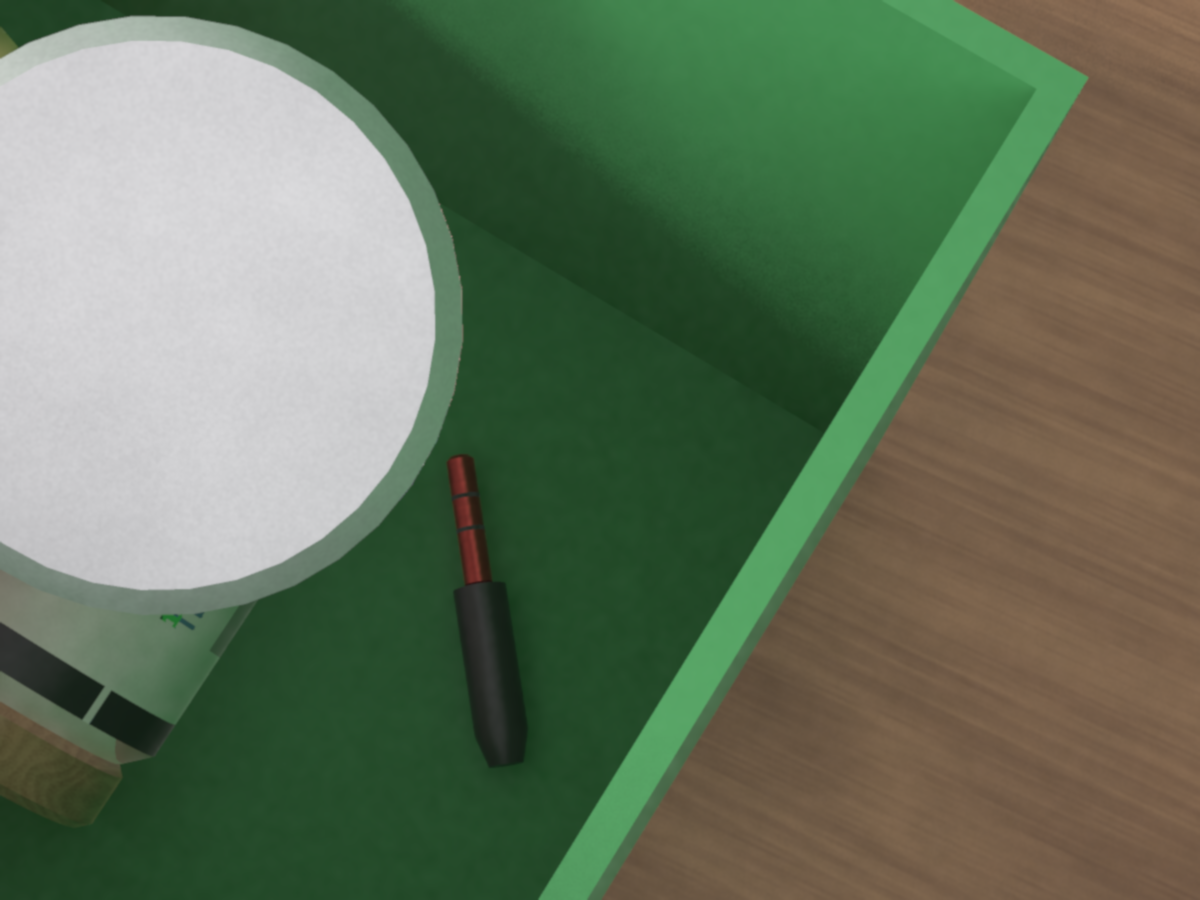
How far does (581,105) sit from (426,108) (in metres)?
0.07

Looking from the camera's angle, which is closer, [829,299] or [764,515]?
[829,299]

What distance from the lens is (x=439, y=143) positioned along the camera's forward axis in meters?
0.46

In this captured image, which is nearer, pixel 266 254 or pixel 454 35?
pixel 266 254

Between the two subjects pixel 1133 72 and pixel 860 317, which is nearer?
pixel 860 317

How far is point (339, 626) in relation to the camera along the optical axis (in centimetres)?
48.0

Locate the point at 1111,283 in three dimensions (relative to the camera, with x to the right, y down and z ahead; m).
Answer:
(0.119, -0.039, 0.499)

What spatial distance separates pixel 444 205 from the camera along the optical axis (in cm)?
50.0

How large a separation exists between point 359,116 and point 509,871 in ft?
0.70

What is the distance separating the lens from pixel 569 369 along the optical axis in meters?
0.49

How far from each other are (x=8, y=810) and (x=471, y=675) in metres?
0.11

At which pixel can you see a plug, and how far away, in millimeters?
[485,630], 468 millimeters

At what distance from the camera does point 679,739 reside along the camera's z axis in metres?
0.26

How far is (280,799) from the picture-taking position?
0.47 metres

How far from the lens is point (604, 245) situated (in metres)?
0.45

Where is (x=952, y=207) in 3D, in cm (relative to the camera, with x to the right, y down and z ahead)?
(5.4, -3.7, 32.7)

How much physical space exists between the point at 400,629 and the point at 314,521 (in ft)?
0.58

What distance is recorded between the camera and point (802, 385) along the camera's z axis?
46.4cm
